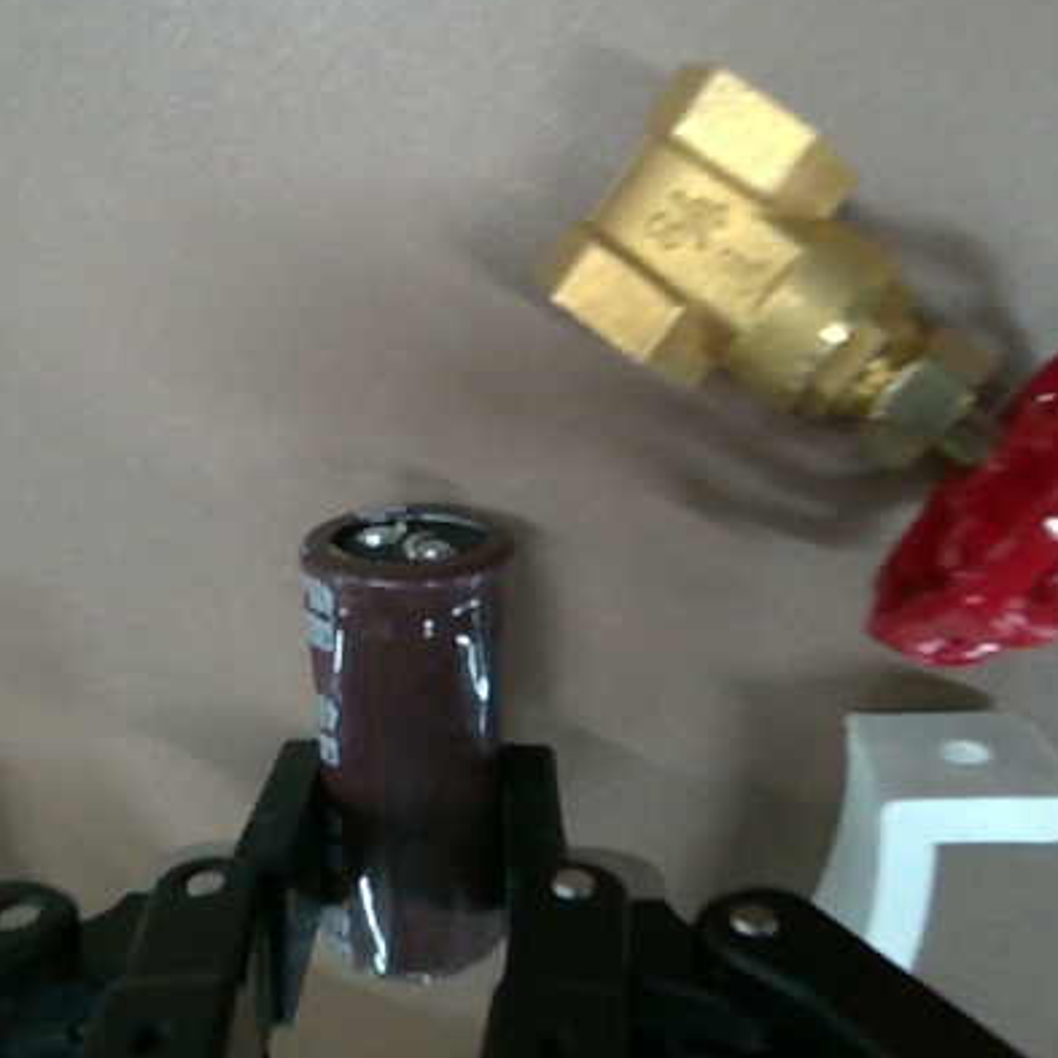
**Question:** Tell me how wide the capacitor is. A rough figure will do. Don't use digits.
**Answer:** Twenty-six millimetres.

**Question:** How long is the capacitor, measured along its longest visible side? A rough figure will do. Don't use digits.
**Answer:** Sixty-six millimetres.

